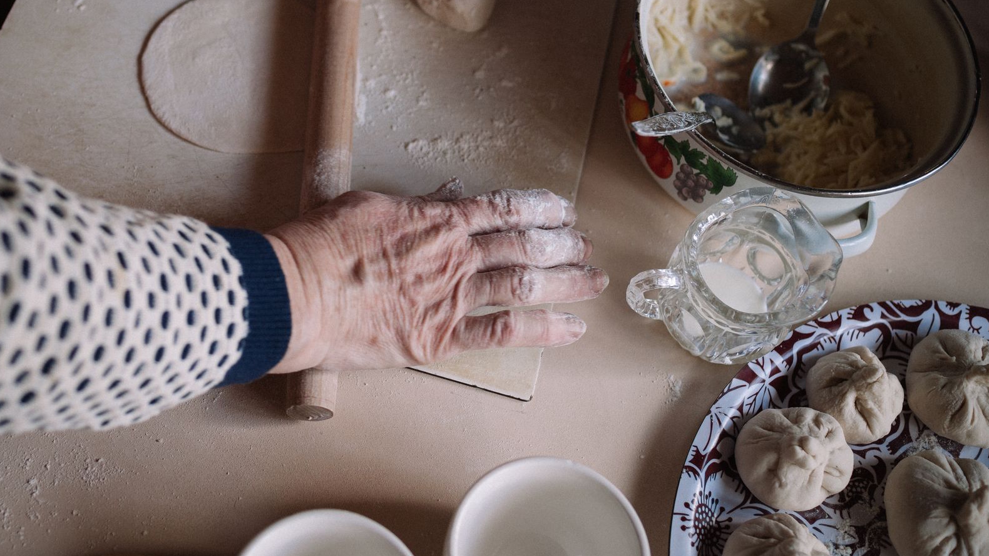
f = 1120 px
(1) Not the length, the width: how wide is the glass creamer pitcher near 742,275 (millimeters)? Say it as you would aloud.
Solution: One hundred fourteen millimetres.
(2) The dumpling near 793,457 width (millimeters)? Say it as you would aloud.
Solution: Sixty-three millimetres.
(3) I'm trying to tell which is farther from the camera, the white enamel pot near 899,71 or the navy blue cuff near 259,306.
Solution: The white enamel pot.
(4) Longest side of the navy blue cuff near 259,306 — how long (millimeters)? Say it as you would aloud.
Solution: Seventy-six millimetres.
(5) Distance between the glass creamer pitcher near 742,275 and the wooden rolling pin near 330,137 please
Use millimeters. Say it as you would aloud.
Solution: Two hundred sixty-four millimetres.
